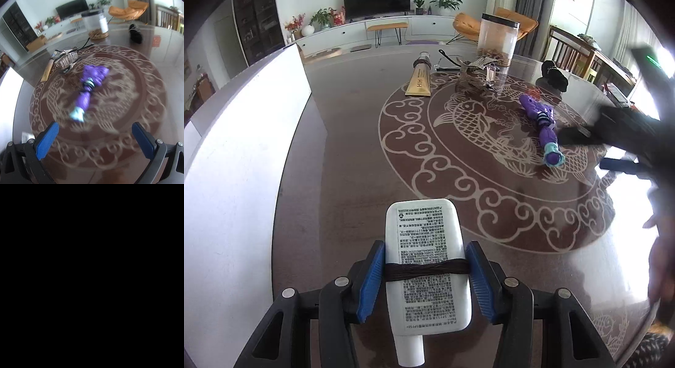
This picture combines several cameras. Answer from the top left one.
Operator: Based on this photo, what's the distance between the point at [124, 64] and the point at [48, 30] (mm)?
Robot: ~2833 mm
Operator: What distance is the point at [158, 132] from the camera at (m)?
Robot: ~0.105 m
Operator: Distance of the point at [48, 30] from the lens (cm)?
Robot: ~187.9 cm
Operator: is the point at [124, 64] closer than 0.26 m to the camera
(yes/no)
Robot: Yes
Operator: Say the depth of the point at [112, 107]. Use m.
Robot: ~0.153 m
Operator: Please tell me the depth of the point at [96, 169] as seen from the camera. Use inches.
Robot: ~4.1 in
